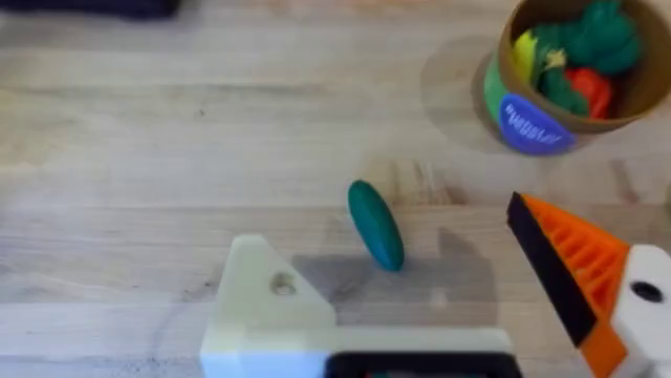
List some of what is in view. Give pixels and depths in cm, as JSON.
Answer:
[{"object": "dark green oblong toy vegetable", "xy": [374, 223], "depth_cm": 33.6}]

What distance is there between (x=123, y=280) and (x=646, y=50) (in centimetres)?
51.0

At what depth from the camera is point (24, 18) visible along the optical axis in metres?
0.442

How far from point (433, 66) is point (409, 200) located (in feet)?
0.502

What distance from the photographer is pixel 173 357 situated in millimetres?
341

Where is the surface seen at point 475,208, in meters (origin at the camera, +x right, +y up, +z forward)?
(0.138, -0.015, 0.370)

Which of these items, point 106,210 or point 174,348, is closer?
point 174,348

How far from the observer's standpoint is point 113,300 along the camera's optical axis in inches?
13.93

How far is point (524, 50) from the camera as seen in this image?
0.316m

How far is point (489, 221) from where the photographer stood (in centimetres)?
36.6

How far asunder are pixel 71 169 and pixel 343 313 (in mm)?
309

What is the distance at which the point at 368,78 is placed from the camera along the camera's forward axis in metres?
0.411

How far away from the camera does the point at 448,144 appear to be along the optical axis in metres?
0.388

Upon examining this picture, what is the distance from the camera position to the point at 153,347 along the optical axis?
0.343 m

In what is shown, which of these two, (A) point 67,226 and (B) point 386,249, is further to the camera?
(A) point 67,226

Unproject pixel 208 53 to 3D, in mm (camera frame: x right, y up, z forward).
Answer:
(-138, 155, 425)

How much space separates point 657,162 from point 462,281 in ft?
0.766
